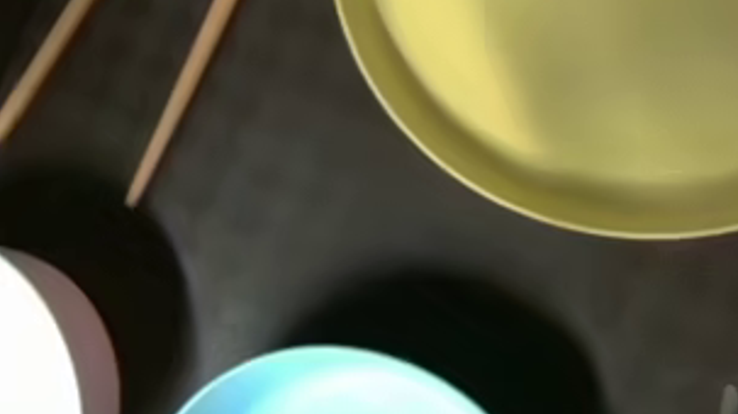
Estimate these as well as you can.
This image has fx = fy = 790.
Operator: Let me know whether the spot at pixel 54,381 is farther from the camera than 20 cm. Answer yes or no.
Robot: yes
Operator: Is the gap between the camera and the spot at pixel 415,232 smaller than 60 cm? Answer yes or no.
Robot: yes
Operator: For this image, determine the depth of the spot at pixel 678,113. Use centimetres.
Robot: 24.0 cm
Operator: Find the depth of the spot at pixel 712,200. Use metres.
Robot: 0.234 m
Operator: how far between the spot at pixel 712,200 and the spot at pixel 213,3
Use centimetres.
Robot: 17.2 cm
